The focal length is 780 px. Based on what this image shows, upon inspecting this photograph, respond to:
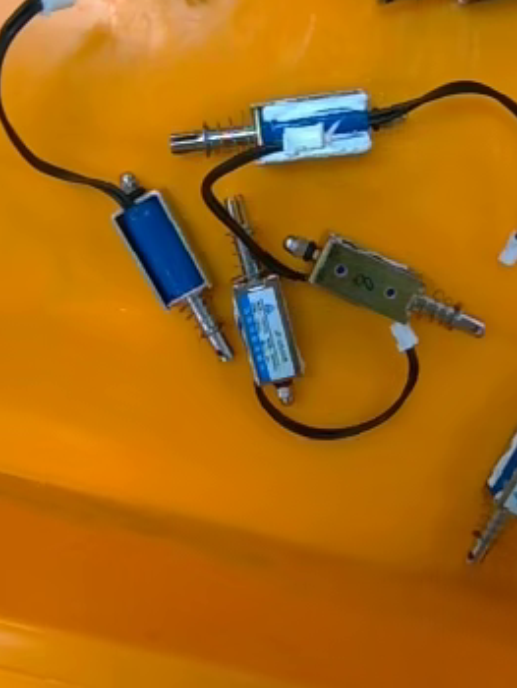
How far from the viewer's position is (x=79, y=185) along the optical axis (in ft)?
0.73

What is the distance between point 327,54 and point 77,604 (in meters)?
0.16

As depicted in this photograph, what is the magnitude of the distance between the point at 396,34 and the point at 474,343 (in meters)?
0.09

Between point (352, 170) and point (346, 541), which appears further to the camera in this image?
point (346, 541)

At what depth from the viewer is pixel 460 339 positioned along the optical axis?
231mm

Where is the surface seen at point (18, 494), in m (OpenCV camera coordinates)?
(-0.075, 0.047, 0.237)

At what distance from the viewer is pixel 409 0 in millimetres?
210

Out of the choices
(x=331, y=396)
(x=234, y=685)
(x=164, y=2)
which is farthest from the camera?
(x=331, y=396)

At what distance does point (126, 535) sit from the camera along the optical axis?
0.761 ft

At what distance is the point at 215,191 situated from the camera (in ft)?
0.72

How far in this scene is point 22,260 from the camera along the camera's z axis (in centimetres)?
22.7

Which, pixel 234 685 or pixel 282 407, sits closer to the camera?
pixel 234 685

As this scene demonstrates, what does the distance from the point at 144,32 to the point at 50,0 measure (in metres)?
0.04

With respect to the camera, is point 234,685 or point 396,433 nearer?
point 234,685

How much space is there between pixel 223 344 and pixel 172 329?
0.056 feet

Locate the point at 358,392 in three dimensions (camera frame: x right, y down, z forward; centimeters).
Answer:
(3.0, 1.5, 23.6)

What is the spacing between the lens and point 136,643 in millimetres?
186

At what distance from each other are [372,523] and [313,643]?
5.2 cm

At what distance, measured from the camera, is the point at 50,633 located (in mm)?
184

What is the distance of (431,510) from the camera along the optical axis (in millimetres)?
244

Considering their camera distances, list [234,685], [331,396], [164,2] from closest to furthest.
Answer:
1. [234,685]
2. [164,2]
3. [331,396]

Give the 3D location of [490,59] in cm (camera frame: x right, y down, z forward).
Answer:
(6.2, -7.5, 21.3)

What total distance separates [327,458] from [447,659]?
6.9 centimetres
